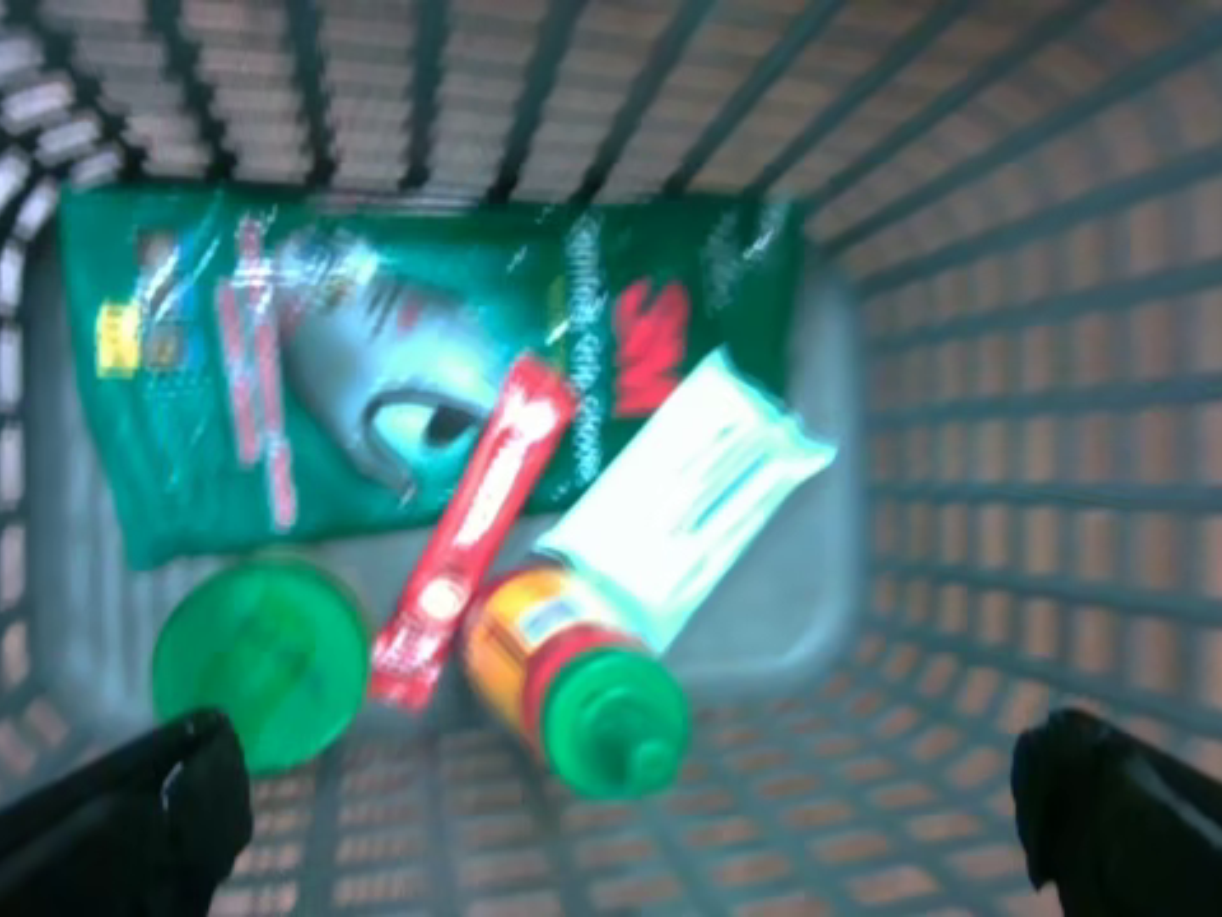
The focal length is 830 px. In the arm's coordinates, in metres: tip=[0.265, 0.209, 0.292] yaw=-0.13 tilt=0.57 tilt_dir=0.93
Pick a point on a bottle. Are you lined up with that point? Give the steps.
Bottle: at (576, 686)
Where the gripper would land: (451, 561)
Error right in the image ≈ 0.022 m
Error up in the image ≈ -0.023 m
Image right, in the arm's axes = (cos(yaw), sin(yaw)) = (cos(-0.13), sin(-0.13)) = (0.992, -0.130)
Image up, in the arm's axes = (-sin(yaw), cos(yaw)) = (0.130, 0.992)
Move = error right * image right + error up * image up = 0.022 * (0.992, -0.130) + (-0.023) * (0.130, 0.992) = (0.019, -0.026) m
New position = tip + move = (0.265, 0.209) + (0.019, -0.026) = (0.284, 0.183) m
Length of the move = sqrt(0.019^2 + (-0.026)^2) = 0.032 m
Lined up (within 0.02 m)? 0.032 >= 0.02, so no
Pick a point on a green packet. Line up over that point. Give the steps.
Green packet: at (299, 332)
Where the gripper would land: (451, 561)
Error right in the image ≈ -0.060 m
Error up in the image ≈ 0.087 m
Image right, in the arm's axes = (cos(yaw), sin(yaw)) = (cos(-0.13), sin(-0.13)) = (0.992, -0.130)
Image up, in the arm's axes = (-sin(yaw), cos(yaw)) = (0.130, 0.992)
Move = error right * image right + error up * image up = -0.060 * (0.992, -0.130) + 0.087 * (0.130, 0.992) = (-0.048, 0.094) m
New position = tip + move = (0.265, 0.209) + (-0.048, 0.094) = (0.217, 0.303) m
Length of the move = sqrt((-0.048)^2 + 0.094^2) = 0.106 m
Lined up already (within 0.02 m)? 0.106 >= 0.02, so no
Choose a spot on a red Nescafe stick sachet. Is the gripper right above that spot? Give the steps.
Red Nescafe stick sachet: at (535, 403)
Where the gripper would land: (451, 561)
Error right in the image ≈ 0.032 m
Error up in the image ≈ 0.066 m
Image right, in the arm's axes = (cos(yaw), sin(yaw)) = (cos(-0.13), sin(-0.13)) = (0.992, -0.130)
Image up, in the arm's axes = (-sin(yaw), cos(yaw)) = (0.130, 0.992)
Move = error right * image right + error up * image up = 0.032 * (0.992, -0.130) + 0.066 * (0.130, 0.992) = (0.040, 0.061) m
New position = tip + move = (0.265, 0.209) + (0.040, 0.061) = (0.305, 0.270) m
Length of the move = sqrt(0.040^2 + 0.061^2) = 0.073 m
Lined up (within 0.02 m)? 0.073 >= 0.02, so no
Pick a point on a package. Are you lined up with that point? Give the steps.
Package: at (660, 526)
Where the gripper would land: (451, 561)
Error right in the image ≈ 0.087 m
Error up in the image ≈ 0.014 m
Image right, in the arm's axes = (cos(yaw), sin(yaw)) = (cos(-0.13), sin(-0.13)) = (0.992, -0.130)
Image up, in the arm's axes = (-sin(yaw), cos(yaw)) = (0.130, 0.992)
Move = error right * image right + error up * image up = 0.087 * (0.992, -0.130) + 0.014 * (0.130, 0.992) = (0.088, 0.003) m
New position = tip + move = (0.265, 0.209) + (0.088, 0.003) = (0.353, 0.212) m
Length of the move = sqrt(0.088^2 + 0.003^2) = 0.088 m
Lined up (within 0.02 m)? 0.088 >= 0.02, so no
